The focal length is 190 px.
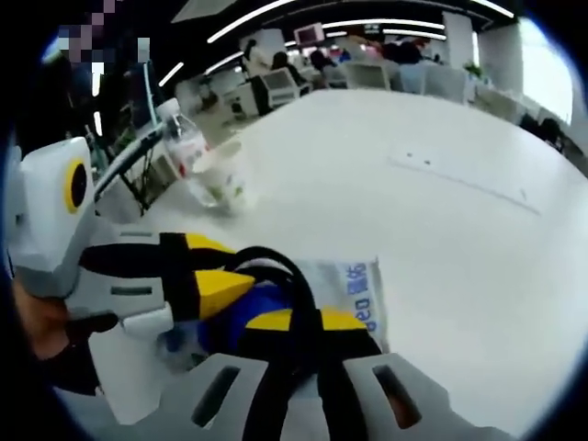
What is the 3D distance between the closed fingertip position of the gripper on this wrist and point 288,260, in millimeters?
39

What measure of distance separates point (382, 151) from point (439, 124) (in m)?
0.24

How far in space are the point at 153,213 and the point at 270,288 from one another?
36.6 cm

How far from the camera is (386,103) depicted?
1.598 feet

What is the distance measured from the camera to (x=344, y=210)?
0.22 metres

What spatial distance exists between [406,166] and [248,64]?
3.38 metres

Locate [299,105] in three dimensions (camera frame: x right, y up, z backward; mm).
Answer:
(-12, 434, -617)

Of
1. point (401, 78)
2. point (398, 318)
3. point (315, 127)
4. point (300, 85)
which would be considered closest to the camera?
point (398, 318)

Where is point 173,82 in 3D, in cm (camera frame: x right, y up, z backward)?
(-337.3, 368.5, -316.7)

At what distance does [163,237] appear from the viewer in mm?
117

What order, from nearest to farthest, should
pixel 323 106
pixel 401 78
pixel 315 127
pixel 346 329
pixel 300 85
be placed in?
pixel 346 329, pixel 315 127, pixel 323 106, pixel 401 78, pixel 300 85

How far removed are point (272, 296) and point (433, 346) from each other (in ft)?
0.45

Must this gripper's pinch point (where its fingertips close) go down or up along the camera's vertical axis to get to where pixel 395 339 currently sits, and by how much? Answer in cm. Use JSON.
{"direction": "down", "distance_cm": 3.4}

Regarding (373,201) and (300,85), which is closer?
(373,201)

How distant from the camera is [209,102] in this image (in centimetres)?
404.3

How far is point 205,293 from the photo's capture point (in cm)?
9.6

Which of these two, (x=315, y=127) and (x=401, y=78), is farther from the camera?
(x=401, y=78)

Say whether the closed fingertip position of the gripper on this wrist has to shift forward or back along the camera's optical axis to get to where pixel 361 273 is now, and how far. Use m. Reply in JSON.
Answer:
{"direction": "forward", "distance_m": 0.020}

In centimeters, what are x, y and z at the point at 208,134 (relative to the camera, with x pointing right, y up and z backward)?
(-201.5, 189.9, -346.9)

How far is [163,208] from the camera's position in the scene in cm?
33.6

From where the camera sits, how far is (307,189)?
0.26 m

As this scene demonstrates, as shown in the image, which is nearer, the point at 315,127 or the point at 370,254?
the point at 370,254

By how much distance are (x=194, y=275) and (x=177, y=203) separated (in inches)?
11.90

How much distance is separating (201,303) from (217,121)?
5.01 m

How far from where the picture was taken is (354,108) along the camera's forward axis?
1.567 ft

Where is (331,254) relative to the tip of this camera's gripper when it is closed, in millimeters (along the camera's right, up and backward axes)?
(16, 26, -58)

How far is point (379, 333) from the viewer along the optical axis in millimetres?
106
